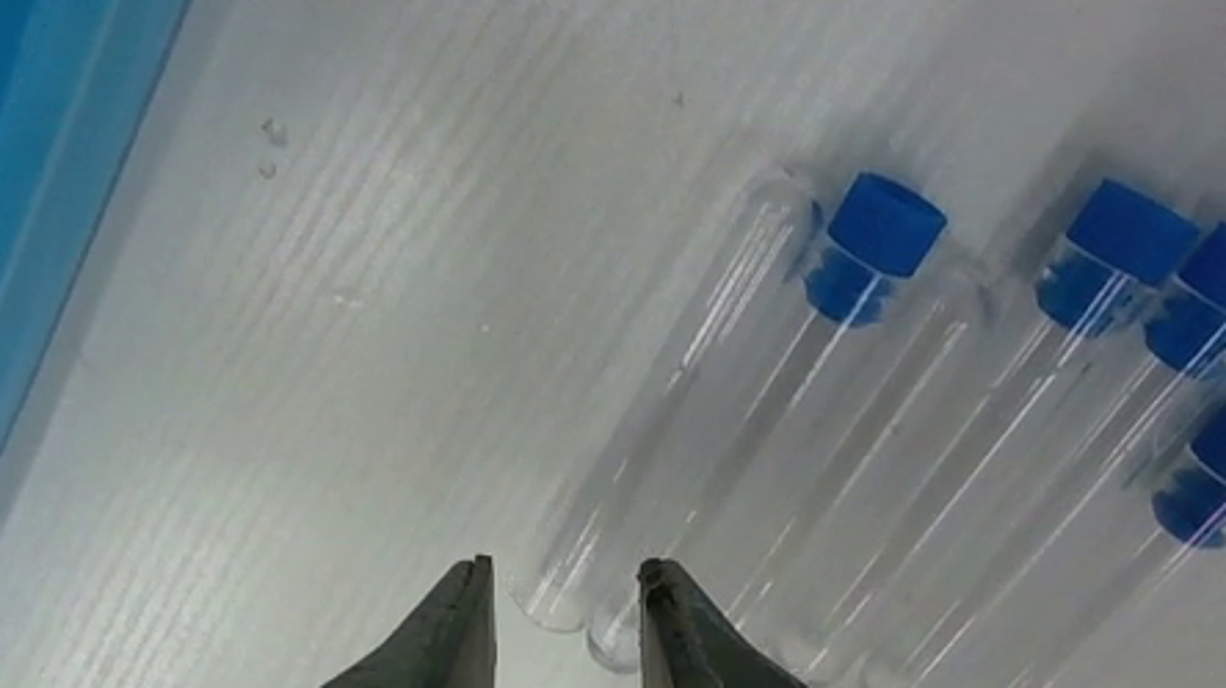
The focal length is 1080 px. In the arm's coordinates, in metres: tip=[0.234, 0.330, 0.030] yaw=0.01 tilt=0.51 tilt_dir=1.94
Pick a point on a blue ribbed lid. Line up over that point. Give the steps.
Blue ribbed lid: pixel (1122, 227)
Going straight down, the gripper lands at: (593, 514)
Offset right in the image ≈ 0.065 m
Offset up in the image ≈ 0.049 m
Image right, in the arm's axes = (cos(yaw), sin(yaw)) = (cos(0.01), sin(0.01)) = (1.000, 0.010)
Image up, in the arm's axes = (-sin(yaw), cos(yaw)) = (-0.010, 1.000)
Move = offset right * image right + offset up * image up = 0.065 * (1.000, 0.010) + 0.049 * (-0.010, 1.000) = (0.065, 0.050) m
Target = tip + move = (0.234, 0.330) + (0.065, 0.050) = (0.299, 0.380) m
Distance to move = sqrt(0.065^2 + 0.050^2) = 0.082 m
Already lined up (within 0.02 m)? 0.082 >= 0.02, so no
